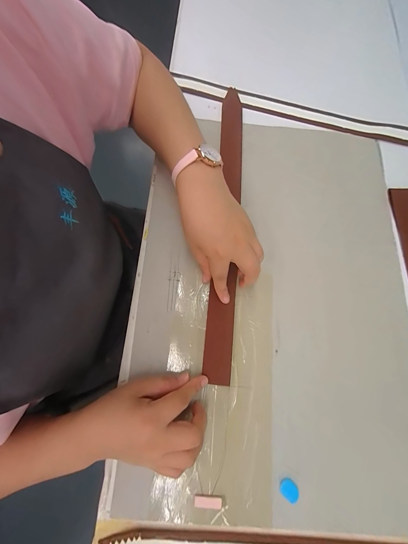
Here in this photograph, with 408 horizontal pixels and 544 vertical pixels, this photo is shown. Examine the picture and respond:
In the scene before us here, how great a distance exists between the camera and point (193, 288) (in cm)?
30.3

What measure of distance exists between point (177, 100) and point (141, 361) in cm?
32.5

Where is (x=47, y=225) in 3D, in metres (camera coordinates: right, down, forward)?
(-0.140, -0.042, 0.200)

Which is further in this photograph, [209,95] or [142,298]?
[209,95]

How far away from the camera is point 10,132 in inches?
6.65

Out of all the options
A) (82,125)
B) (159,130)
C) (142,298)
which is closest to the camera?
(82,125)

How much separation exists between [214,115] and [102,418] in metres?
0.47

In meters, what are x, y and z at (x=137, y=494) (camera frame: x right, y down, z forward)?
(-0.075, 0.253, 0.253)

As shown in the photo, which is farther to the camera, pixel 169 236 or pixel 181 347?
pixel 169 236

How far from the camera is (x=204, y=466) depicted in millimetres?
256

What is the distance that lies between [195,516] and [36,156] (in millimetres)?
392

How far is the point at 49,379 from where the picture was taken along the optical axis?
0.724ft

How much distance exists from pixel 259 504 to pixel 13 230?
0.37 m

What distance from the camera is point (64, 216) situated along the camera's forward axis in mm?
212

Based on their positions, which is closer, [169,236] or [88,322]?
[88,322]

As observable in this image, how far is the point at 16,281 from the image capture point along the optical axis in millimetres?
180

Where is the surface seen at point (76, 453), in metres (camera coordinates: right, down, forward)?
(-0.128, 0.182, 0.224)

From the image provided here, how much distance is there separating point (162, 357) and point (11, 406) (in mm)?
145

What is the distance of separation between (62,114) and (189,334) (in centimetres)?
26.7

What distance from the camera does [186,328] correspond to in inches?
11.51

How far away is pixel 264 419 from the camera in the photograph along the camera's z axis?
26.9 centimetres

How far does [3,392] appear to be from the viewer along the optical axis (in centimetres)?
18.2

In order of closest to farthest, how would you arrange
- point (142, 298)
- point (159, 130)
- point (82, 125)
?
point (82, 125) → point (159, 130) → point (142, 298)
